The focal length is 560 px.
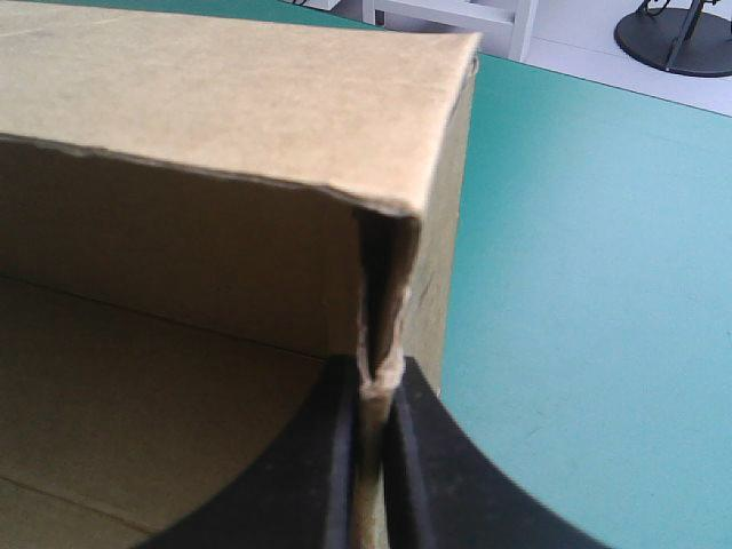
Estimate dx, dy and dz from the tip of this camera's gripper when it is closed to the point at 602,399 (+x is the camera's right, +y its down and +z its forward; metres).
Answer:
(0.114, 0.042, 0.155)

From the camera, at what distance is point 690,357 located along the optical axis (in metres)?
0.293

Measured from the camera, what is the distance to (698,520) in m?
0.240

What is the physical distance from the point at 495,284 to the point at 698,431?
12.0 centimetres

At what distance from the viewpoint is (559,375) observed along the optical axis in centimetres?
28.7

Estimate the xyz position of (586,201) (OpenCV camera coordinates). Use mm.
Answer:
(146, -30, 373)

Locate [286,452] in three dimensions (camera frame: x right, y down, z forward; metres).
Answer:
(-0.011, 0.029, 0.081)

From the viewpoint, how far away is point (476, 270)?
1.097 feet

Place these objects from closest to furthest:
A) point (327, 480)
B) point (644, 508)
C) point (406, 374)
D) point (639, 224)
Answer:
point (327, 480) → point (406, 374) → point (644, 508) → point (639, 224)

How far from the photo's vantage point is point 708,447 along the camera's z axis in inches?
10.28

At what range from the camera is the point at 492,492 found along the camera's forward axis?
72mm

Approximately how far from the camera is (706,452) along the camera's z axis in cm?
25.9

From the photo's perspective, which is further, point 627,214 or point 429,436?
point 627,214

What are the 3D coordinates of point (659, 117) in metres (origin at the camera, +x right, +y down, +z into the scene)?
(0.225, -0.100, 0.436)

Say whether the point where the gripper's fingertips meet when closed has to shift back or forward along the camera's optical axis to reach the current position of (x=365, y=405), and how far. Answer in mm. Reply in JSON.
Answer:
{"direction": "back", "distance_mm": 25}

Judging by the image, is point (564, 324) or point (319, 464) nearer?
point (319, 464)

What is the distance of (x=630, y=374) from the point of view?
28.7 centimetres

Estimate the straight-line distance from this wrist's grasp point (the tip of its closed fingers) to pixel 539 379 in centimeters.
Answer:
18.8

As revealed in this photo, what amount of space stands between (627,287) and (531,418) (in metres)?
0.105

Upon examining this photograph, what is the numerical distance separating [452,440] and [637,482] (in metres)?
0.211

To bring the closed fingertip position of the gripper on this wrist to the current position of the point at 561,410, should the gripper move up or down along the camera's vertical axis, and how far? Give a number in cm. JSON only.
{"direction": "down", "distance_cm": 4.6}

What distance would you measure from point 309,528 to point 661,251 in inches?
13.29

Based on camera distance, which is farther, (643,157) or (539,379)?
(643,157)

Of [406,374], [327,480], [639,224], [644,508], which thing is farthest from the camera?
[639,224]

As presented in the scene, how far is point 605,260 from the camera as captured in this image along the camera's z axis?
0.339 metres

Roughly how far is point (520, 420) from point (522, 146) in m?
0.215

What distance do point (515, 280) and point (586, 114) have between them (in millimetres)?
185
